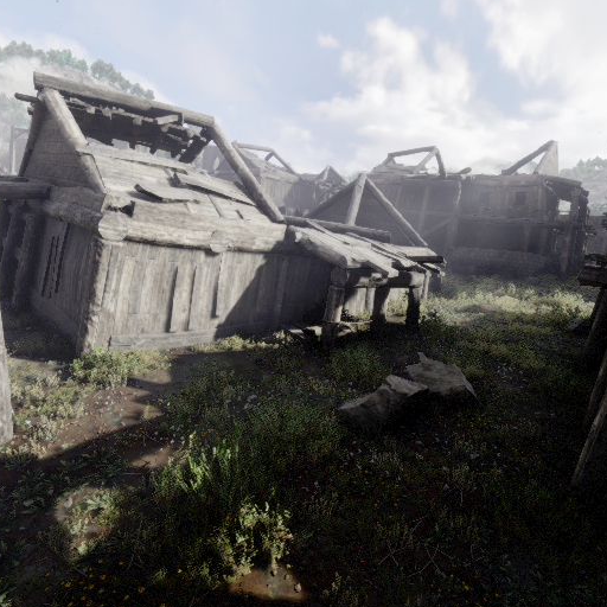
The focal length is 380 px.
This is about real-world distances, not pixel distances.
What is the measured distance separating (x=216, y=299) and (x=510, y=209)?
22.4 metres

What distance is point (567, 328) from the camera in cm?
1419

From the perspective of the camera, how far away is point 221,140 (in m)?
12.6

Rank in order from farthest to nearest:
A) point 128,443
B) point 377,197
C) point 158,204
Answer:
point 377,197 → point 158,204 → point 128,443

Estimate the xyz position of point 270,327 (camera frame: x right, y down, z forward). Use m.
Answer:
(-0.97, 0.69, 11.51)

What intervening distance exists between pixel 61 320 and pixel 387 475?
25.6 feet

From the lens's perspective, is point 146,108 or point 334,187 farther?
point 334,187

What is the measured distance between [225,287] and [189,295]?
40.0 inches

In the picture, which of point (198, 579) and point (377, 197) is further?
point (377, 197)

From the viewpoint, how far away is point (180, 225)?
8.73 m

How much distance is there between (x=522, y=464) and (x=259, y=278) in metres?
7.46

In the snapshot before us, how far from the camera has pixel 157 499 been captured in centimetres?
437

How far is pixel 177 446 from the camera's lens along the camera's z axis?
5.62 m

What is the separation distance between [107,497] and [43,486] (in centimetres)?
82

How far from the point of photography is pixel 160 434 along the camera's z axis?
5852mm

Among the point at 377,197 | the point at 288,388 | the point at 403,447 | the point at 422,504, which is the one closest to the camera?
the point at 422,504

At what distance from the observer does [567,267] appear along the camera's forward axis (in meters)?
24.3

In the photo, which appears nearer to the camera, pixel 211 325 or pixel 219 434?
pixel 219 434

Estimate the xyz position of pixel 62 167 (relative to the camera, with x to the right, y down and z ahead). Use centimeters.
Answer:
(-626, -356, 978)

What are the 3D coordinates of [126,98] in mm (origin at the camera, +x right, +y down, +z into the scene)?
(-5281, -6133, 11064)

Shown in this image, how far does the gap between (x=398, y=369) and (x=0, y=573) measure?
25.8ft

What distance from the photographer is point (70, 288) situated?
28.0ft

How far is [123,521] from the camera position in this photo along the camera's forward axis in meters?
4.27
